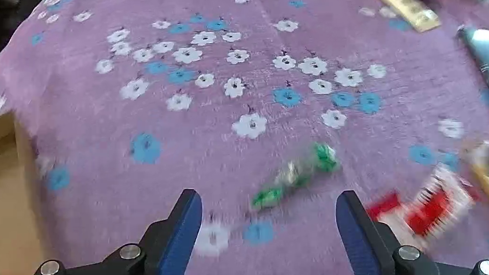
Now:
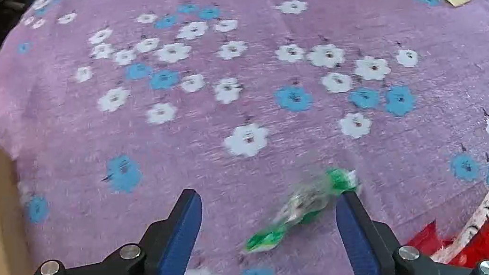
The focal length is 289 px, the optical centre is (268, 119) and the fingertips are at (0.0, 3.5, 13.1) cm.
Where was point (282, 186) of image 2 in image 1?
[278, 159]
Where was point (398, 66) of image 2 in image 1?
[369, 77]
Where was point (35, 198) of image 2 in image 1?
[56, 170]
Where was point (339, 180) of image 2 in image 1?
[322, 156]
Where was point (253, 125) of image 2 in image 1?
[254, 114]
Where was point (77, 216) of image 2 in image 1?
[100, 184]
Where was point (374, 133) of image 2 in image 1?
[349, 125]
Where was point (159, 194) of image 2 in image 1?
[177, 166]
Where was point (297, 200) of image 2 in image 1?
[291, 168]
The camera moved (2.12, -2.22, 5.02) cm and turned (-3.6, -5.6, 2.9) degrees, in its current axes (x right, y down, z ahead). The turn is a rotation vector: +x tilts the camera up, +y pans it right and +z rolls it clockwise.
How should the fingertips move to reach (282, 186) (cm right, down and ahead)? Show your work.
Same point in image 1: (278, 159)
Lens distortion: small
Corrected for the turn = (278, 159) rotated by (3.6, 5.6, -2.9) degrees = (308, 140)
Disparity in y = 140 − 186 = -46 px
Pixels from centre = 140 − 119 = 21 px
Depth = (focal length × move down − pixels from centre × move ahead) / disparity = (289 × (-2.22) − 21 × 5.02) / (-46) = (-641.58 − 105.42) / (-46) = -747 / (-46) = 16.2 cm
Right of the camera = (x − centre x) × depth / focal length = (282 − 268) × 16.2 / 289 = 0.8 cm
Down from the camera = (y − centre y) × depth / focal length = (186 − 119) × 16.2 / 289 = 3.8 cm
Offset = (right, down, depth) − fingertips = (0.8, 3.8, 16.2) − (0.0, 3.5, 13.1) = (0.8, 0.3, 3.1) cm
Between the fingers? no
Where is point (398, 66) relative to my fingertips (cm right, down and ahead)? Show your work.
Same point in image 1: (369, 77)
Lens distortion: too large to triangulate
Depth by eye ≈ 20.3 cm
Right of the camera ≈ 9.9 cm
Down from the camera ≈ -4.1 cm
Offset = (right, down, depth) − fingertips = (9.9, -4.1, 20.3) − (0.0, 3.5, 13.1) = (9.9, -7.6, 7.2) cm
Between the fingers? no
